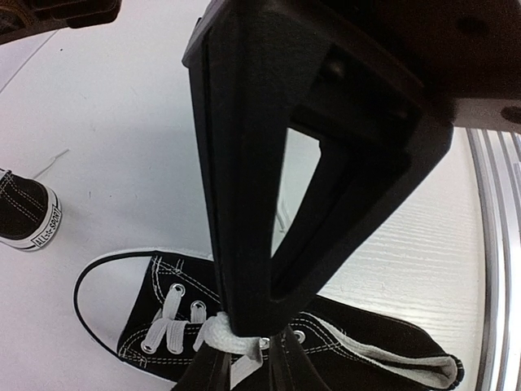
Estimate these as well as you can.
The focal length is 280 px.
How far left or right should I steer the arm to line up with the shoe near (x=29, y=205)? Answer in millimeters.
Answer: Left by 179 mm.
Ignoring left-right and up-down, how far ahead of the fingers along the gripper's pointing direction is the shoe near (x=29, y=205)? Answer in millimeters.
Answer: 86 mm.
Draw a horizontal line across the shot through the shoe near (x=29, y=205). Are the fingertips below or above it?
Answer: Below.
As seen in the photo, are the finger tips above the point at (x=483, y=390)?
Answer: Yes.
